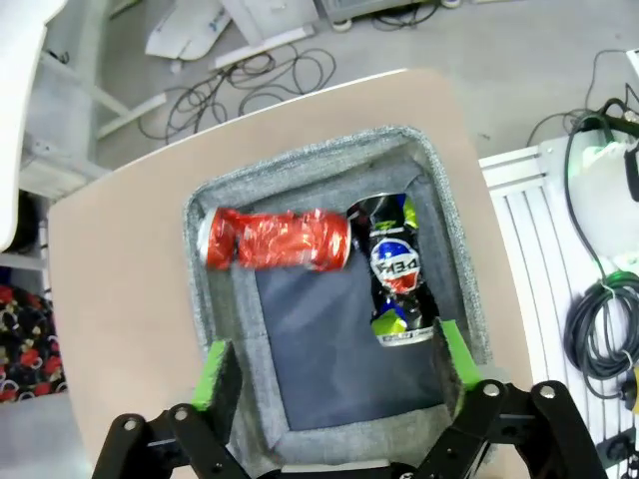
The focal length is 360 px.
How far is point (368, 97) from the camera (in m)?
0.374
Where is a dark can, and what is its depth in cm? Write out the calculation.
Location: (384, 225)
Edges: (377, 195), (410, 344)
Size in the image = sqrt((410 - 377)^2 + (344 - 195)^2) = 153 px
True size ≈ 12.7 cm
Distance from the camera = focal length * true size / size in the image = 360 * 12.7 / 153 = 29.9 cm
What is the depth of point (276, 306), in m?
0.354
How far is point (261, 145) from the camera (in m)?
0.393
